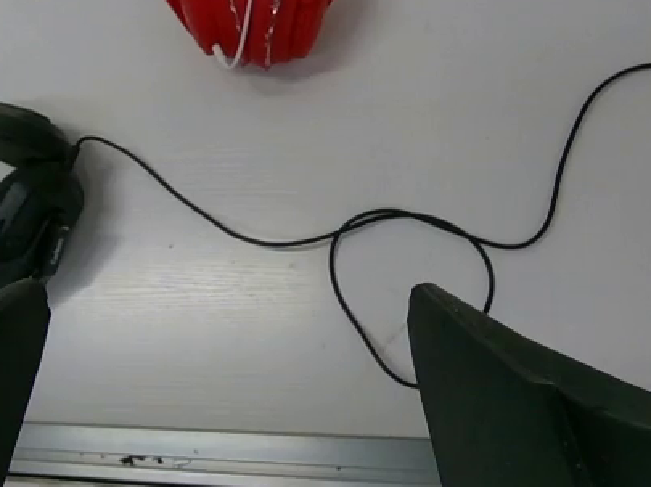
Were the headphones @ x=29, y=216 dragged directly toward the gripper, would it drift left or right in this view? right
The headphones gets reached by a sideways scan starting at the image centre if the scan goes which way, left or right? left
